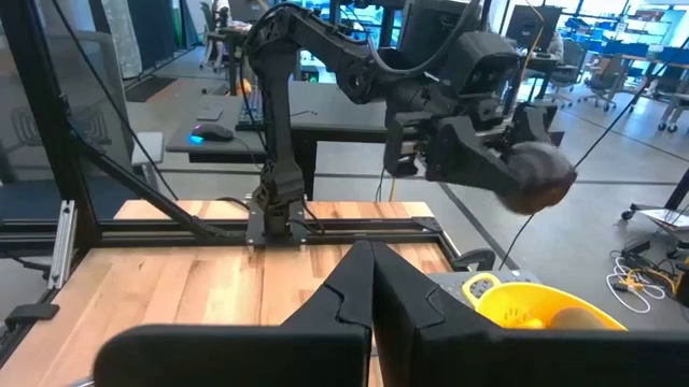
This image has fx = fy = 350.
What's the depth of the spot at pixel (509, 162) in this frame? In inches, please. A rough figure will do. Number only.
11
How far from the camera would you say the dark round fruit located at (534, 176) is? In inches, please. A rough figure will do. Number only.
10
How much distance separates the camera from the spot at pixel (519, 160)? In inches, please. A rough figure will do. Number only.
10
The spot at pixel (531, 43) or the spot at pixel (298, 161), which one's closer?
spot at pixel (298, 161)
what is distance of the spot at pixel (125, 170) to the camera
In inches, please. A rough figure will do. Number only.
25
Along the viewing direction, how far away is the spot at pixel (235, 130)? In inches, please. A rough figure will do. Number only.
45
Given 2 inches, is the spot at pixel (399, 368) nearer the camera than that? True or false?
false
